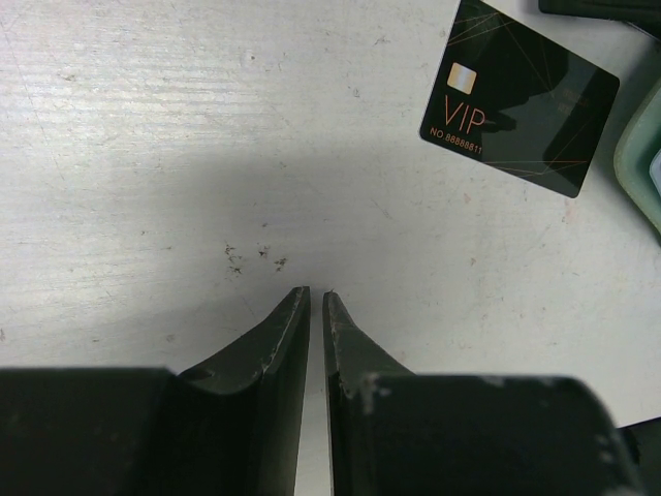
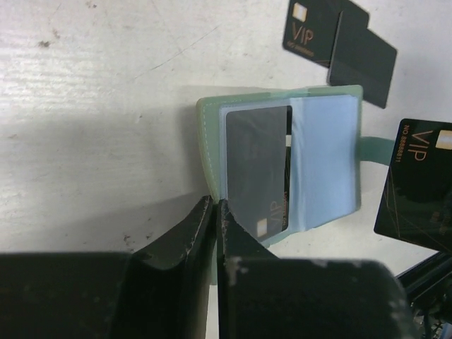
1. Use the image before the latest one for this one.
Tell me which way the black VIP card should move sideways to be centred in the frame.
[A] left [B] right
[A]
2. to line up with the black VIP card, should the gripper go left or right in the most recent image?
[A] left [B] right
[B]
